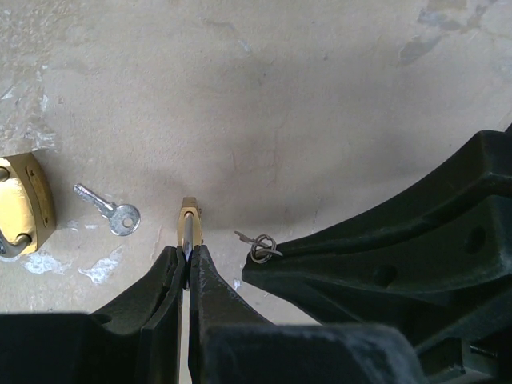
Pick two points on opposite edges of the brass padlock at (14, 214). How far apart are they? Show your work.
Real size ≈ 4.6 cm
Opposite edges: (3, 156), (23, 254)
Size in the image = sqrt((23 - 3)^2 + (254 - 156)^2) = 100 px
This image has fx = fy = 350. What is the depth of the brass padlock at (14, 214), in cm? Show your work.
Depth = focal length * real size / size in the image = 350 * 4.6 / 100 = 16.1 cm
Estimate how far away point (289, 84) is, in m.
0.214
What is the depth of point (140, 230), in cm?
21.3
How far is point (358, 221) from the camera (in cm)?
14.3
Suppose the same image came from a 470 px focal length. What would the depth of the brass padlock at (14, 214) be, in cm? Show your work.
Depth = focal length * real size / size in the image = 470 * 4.6 / 100 = 21.6 cm
